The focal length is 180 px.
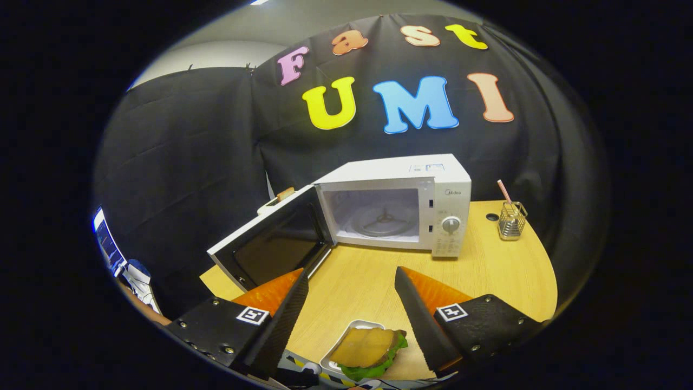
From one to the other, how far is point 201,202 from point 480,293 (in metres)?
1.235

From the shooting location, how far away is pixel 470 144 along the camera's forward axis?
23.91 inches

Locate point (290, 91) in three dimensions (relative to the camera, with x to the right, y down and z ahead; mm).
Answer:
(-378, -787, 853)

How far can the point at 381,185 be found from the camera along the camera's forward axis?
40.4 cm

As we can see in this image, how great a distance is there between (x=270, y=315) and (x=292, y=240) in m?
0.351

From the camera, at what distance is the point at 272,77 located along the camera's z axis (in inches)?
33.44

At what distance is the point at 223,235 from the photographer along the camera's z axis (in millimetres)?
844

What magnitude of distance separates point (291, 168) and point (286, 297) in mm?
1079

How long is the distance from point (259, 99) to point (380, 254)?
135.1 cm

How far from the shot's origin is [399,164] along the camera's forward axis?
509 millimetres

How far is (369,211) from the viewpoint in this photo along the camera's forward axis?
0.641 meters

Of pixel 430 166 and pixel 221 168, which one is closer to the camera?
pixel 430 166

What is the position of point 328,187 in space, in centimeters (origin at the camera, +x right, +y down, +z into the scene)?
(-6.0, -4.3, 46.3)

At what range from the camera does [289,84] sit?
83.4 cm

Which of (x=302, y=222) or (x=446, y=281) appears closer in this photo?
(x=446, y=281)

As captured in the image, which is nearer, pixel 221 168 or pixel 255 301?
pixel 255 301

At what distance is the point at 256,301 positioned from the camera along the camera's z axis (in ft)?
0.263

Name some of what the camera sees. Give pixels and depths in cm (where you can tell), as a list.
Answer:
- small white plate [331, 366]
- wooden table [487, 276]: 28.7 cm
- screen [108, 244]
- pink straw [504, 190]
- white microwave [403, 208]
